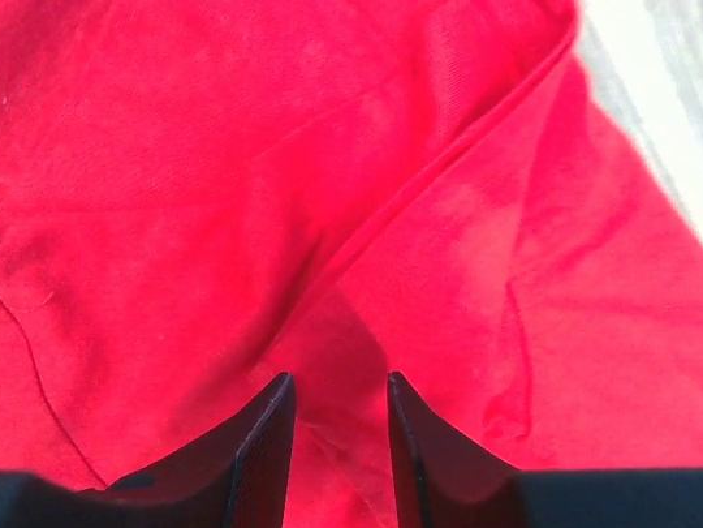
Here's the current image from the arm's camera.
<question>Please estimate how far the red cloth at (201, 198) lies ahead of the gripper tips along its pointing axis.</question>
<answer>~3.9cm</answer>
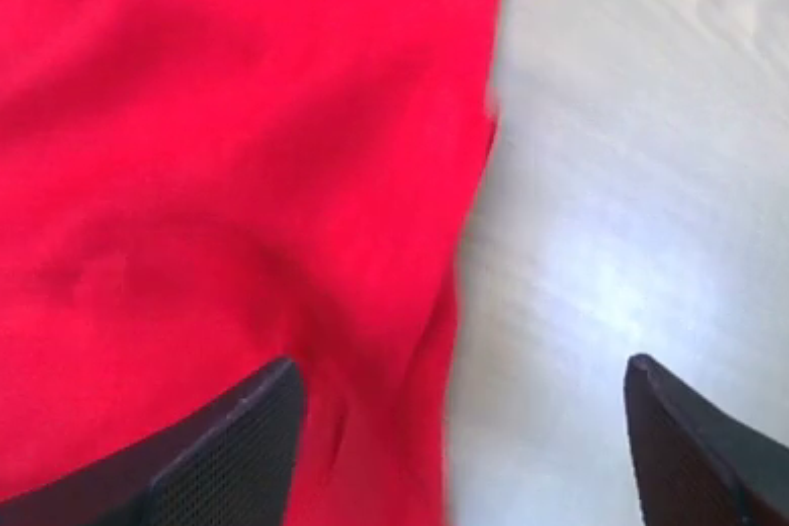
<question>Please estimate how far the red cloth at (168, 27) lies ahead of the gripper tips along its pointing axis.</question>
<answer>~11.0cm</answer>
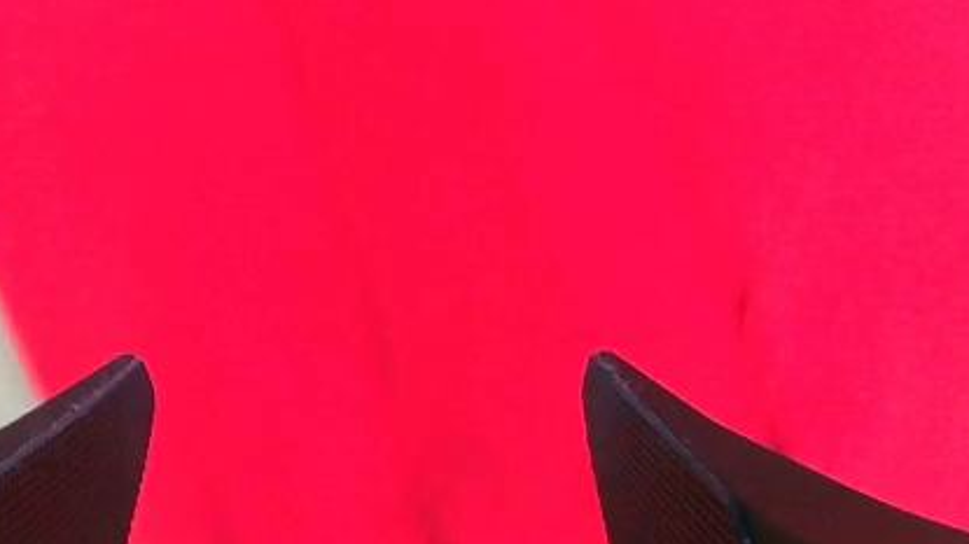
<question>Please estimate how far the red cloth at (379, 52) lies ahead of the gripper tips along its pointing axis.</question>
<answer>~10.1cm</answer>
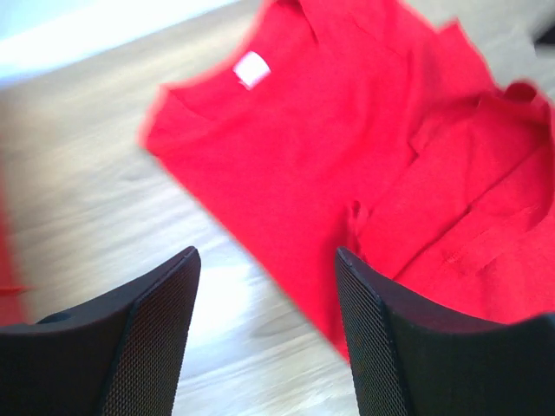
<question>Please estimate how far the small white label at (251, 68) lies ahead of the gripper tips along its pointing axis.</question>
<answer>~21.8cm</answer>
